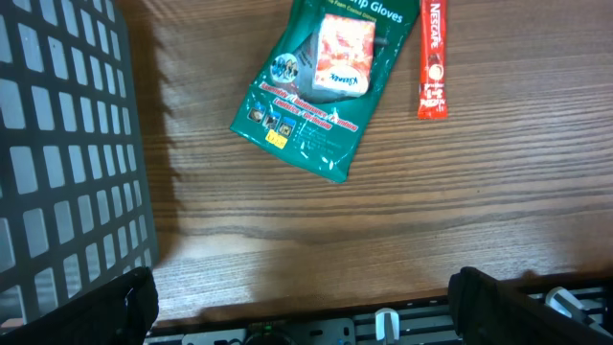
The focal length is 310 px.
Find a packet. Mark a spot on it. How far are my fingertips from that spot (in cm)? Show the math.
Where the fingertips would meet: at (303, 283), depth ≈ 9.5 cm
Packet: at (318, 85), depth ≈ 31.3 cm
Forward = object depth - fingertip depth = 31.3 - 9.5 = 21.8 cm
Right of the fingertips ≈ 1.2 cm
Down from the fingertips ≈ -12.2 cm
Straight-line distance = sqrt(forward^2 + right^2 + down^2) = sqrt(21.8^2 + 1.2^2 + (-12.2)^2) = 25.0 cm
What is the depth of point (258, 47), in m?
0.346
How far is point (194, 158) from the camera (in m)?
0.358
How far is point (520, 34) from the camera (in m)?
0.347
